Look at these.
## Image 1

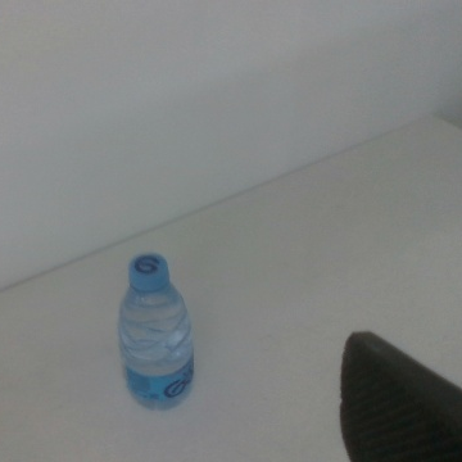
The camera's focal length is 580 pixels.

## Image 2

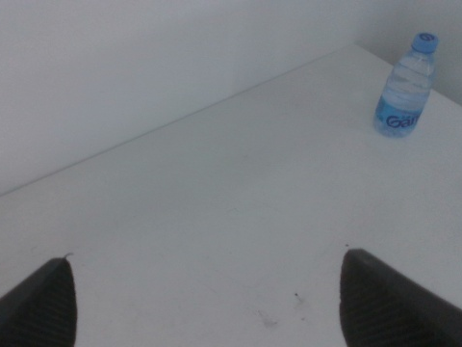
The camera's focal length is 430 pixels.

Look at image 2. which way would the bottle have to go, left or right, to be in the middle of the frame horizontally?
Left
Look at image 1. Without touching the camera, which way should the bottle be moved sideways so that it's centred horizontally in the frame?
Right
